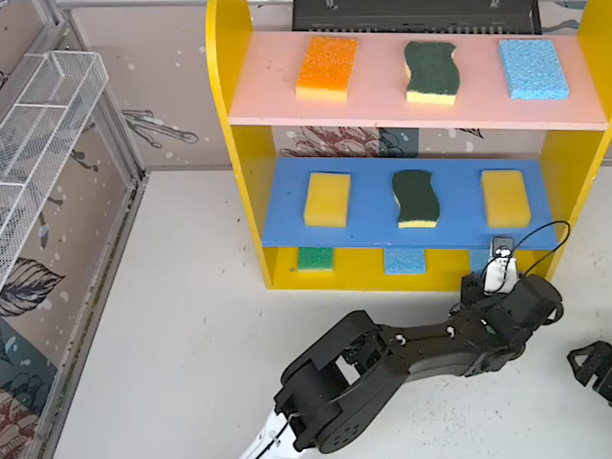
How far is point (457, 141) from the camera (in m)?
1.235
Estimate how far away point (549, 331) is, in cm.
79.7
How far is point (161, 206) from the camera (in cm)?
117.3
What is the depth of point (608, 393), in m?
0.766
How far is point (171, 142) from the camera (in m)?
1.225
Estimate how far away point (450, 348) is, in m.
0.689
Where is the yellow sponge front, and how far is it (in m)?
(508, 206), 0.943 m
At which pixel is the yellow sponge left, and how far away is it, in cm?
(326, 206), 94.5 cm
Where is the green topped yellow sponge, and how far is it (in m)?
(311, 259), 1.051 m
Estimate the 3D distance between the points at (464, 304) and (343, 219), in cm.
24.2
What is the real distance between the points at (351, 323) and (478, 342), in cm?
19.7
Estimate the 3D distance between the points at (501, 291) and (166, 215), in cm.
69.8
